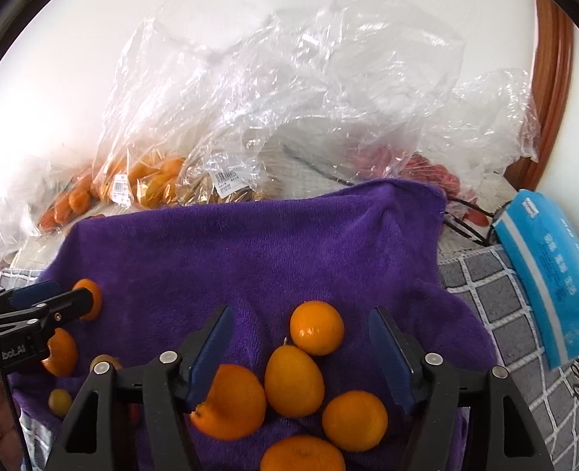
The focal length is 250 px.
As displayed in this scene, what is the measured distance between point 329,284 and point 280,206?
0.07 metres

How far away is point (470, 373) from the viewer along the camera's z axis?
56 millimetres

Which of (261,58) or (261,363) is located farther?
(261,58)

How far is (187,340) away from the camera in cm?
7.8

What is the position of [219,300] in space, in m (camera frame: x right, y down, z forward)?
(-0.050, 0.046, 0.166)

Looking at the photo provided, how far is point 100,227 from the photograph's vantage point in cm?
19.5

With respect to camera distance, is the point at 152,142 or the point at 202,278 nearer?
the point at 202,278

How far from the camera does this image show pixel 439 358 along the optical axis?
6.3cm

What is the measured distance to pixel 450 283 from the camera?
0.16 metres

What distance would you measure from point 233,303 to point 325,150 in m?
0.14

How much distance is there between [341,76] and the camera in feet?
0.48

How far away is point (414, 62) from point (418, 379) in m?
0.17

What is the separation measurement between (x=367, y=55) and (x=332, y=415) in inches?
8.67

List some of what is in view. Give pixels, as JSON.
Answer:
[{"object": "grey checked cloth", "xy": [516, 334]}, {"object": "blue packet", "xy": [554, 278]}]

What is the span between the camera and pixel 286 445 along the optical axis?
0.270 feet

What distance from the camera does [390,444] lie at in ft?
0.29

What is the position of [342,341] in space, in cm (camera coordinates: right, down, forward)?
(3.3, 6.6, 13.9)

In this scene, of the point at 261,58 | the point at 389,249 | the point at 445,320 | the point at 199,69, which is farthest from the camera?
the point at 199,69
